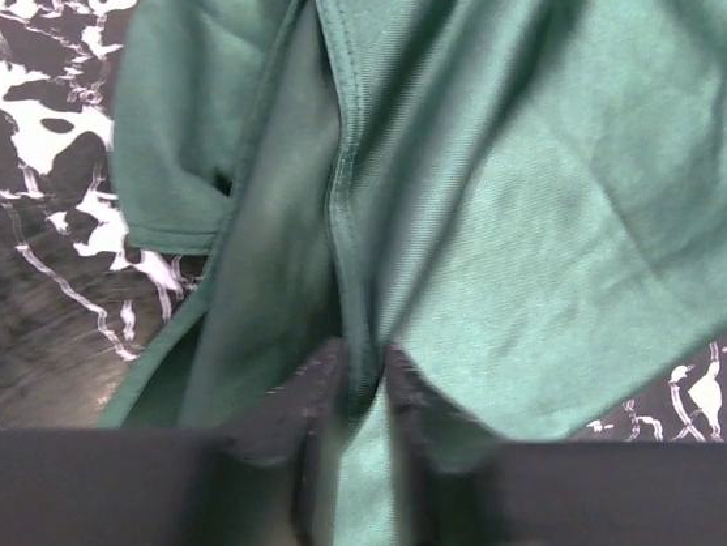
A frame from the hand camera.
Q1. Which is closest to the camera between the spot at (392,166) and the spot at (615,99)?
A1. the spot at (392,166)

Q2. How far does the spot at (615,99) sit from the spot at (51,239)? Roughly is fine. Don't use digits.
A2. two hundred five millimetres

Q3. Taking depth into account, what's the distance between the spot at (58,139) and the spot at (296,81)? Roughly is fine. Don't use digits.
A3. seventy-six millimetres

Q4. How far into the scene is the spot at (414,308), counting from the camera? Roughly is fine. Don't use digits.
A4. one hundred seventy-three millimetres

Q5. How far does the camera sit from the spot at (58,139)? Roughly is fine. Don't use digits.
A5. one hundred fifty-seven millimetres

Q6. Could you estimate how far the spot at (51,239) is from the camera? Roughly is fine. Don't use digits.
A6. one hundred fifty-seven millimetres

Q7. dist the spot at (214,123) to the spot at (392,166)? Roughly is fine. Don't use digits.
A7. fifty-seven millimetres

